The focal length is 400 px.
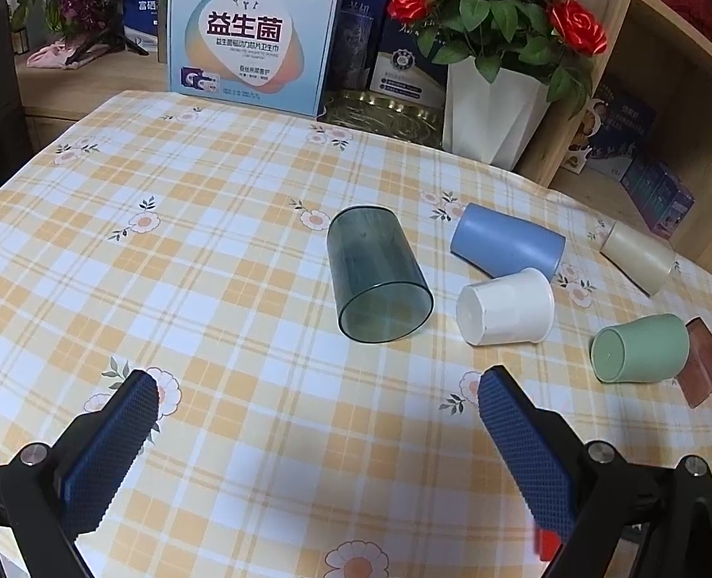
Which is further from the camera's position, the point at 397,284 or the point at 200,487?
the point at 397,284

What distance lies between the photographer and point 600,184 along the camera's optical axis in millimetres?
721

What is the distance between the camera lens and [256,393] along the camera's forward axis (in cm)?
25.6

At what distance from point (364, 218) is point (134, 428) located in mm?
243

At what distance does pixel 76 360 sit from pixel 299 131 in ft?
1.302

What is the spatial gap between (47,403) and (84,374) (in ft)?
0.119

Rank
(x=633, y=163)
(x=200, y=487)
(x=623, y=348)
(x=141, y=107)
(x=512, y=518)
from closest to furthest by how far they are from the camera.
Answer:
1. (x=200, y=487)
2. (x=512, y=518)
3. (x=623, y=348)
4. (x=141, y=107)
5. (x=633, y=163)

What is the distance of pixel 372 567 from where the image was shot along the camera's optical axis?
0.647 feet

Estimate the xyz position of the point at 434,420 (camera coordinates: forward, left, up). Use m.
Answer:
(0.274, -0.058, -0.096)

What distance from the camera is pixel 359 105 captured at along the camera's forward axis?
661 millimetres

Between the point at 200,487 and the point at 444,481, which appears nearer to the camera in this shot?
the point at 200,487

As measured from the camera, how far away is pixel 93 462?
0.222 ft

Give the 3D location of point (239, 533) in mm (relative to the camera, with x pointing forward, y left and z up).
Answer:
(193, 63, -146)

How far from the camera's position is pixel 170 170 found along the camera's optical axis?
0.388 metres

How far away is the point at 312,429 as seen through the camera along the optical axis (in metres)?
0.250

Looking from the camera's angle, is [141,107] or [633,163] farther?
[633,163]

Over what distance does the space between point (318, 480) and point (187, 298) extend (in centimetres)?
16.9

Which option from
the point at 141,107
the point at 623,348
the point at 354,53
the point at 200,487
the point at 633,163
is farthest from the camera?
the point at 633,163

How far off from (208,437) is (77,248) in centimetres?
21.2

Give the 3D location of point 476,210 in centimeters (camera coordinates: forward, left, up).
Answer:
(36.7, -11.8, 7.4)

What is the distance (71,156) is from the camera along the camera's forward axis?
0.365 metres

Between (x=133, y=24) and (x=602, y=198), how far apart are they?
1.081 metres

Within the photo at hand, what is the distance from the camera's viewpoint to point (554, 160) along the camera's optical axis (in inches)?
19.45
